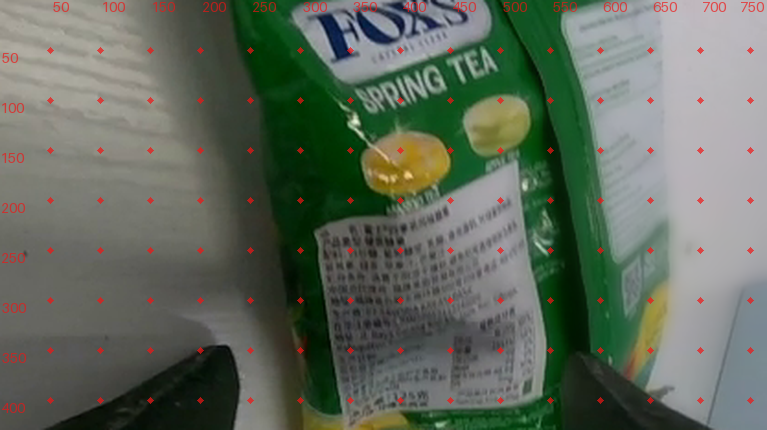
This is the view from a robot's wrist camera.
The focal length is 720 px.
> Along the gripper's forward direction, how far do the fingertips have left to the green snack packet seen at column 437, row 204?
Looks like 0.6 inches.
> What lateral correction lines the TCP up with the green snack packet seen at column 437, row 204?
Close to 0.3 inches right.
